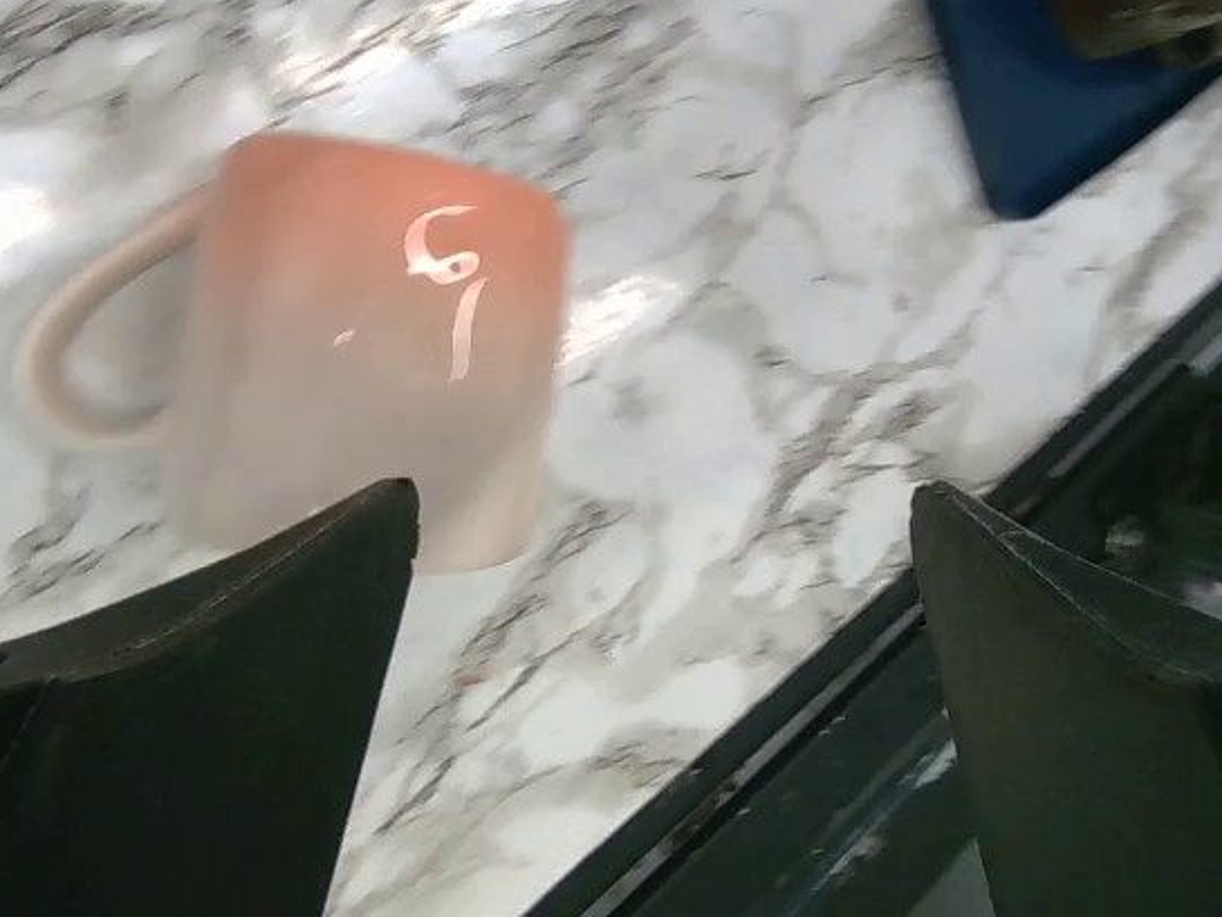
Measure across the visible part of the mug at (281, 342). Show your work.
Actual span ~ 13.1 cm
Edge pixels: (41, 310), (552, 379)
Span in the image = sqrt((552 - 41)**2 + (379 - 310)**2) = 516 px
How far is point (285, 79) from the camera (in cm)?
23.8
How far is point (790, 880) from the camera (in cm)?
38.0
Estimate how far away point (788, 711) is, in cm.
36.8
